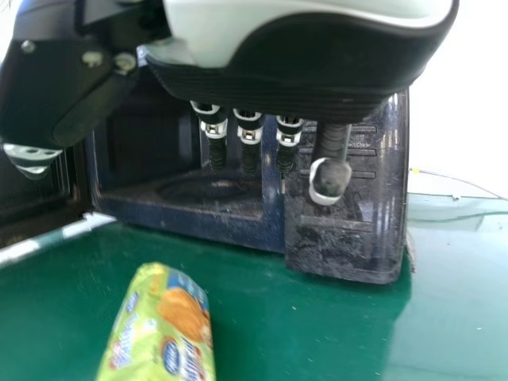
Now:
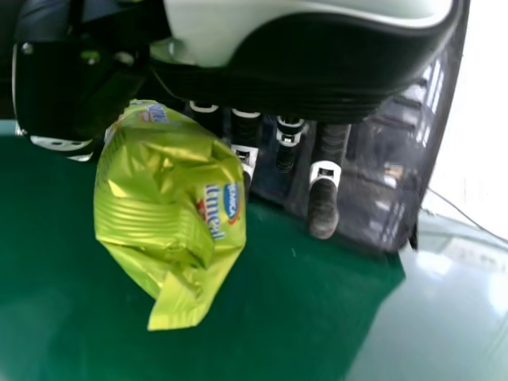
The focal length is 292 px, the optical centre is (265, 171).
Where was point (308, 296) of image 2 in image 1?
[299, 348]
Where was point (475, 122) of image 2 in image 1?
[477, 95]
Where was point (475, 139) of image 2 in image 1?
[481, 112]
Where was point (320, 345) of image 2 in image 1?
out of view
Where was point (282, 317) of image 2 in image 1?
[274, 370]
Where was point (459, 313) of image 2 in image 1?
[447, 333]
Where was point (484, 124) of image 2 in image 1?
[486, 94]
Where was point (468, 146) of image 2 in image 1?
[477, 121]
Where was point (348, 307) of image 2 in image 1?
[333, 351]
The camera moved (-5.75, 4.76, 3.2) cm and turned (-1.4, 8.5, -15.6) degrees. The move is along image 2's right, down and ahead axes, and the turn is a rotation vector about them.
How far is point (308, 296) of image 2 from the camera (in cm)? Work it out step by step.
In image 1: (299, 348)
Lens distortion: too large to triangulate
Depth ≈ 14.3 cm
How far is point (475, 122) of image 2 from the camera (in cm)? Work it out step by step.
In image 1: (477, 95)
Lens distortion: too large to triangulate
Depth ≈ 50.7 cm
